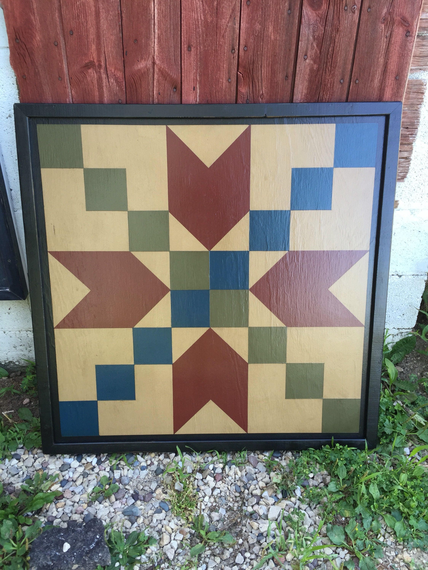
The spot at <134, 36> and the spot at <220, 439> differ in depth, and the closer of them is the spot at <134, 36>.
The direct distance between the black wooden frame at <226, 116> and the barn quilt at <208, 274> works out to 38 cm.
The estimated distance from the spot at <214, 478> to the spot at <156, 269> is 55 cm.
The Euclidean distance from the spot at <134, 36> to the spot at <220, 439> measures 102 cm.
